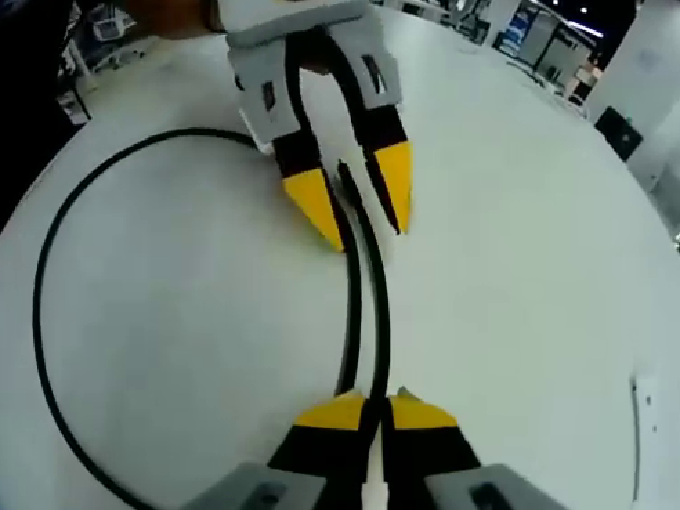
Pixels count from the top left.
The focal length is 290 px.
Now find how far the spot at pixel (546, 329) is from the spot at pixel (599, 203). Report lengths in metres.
~0.299 m
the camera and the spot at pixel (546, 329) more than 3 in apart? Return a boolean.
True
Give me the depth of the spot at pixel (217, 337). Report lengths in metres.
~0.123 m
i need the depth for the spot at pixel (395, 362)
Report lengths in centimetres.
~13.1 cm
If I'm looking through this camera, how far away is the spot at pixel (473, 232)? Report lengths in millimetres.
~192 mm
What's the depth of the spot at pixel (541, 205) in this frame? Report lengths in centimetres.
~23.8 cm
